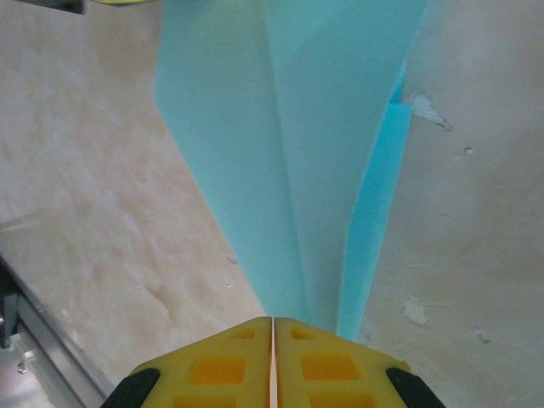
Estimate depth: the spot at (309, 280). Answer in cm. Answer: 11.2 cm
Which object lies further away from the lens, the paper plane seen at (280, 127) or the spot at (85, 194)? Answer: the spot at (85, 194)
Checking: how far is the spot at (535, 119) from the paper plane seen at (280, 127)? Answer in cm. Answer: 6.8 cm
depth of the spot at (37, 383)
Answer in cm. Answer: 27.7 cm
